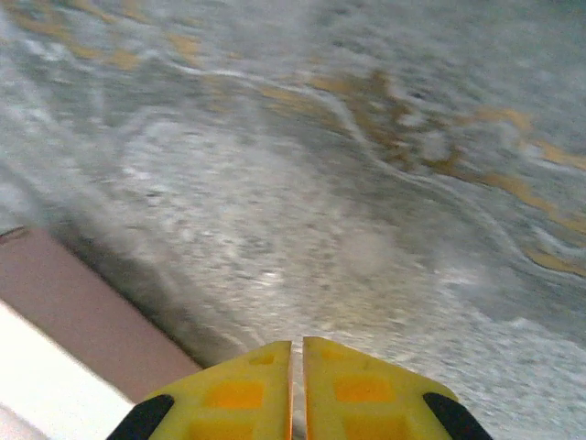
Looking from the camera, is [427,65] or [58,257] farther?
[58,257]

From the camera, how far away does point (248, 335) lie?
11.0cm

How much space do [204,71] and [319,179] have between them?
0.033 metres

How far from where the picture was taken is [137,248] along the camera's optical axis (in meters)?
0.104

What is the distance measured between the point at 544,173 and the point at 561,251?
0.018 metres

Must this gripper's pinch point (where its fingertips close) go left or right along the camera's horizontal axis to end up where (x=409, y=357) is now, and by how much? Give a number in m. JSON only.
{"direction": "right", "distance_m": 0.031}

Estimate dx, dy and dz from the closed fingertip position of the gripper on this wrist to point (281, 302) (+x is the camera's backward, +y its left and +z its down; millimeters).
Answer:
(-6, 5, -13)

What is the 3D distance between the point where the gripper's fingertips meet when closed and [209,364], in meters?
0.043

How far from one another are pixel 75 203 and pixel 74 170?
0.011m

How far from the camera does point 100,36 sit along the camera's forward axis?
0.251 ft

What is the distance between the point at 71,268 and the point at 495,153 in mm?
114

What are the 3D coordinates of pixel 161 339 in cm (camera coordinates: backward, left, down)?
(-11.6, 4.3, 3.9)

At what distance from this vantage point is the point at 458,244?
7.9cm

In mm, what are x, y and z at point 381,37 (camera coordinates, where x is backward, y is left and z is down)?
(-64, -16, -33)

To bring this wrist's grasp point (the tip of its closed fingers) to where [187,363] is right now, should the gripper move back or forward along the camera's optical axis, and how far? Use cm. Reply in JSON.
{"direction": "forward", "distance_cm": 2.5}

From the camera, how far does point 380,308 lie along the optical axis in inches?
3.64

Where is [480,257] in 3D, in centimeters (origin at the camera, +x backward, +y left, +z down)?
(-7.9, -4.1, 0.8)

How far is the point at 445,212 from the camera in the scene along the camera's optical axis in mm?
76

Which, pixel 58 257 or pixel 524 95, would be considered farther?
pixel 58 257

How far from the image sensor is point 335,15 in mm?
64

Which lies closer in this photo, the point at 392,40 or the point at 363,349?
the point at 392,40

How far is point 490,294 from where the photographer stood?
8.3cm

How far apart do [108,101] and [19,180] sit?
44 millimetres

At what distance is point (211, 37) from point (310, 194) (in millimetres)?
39

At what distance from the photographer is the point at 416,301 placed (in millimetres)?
89
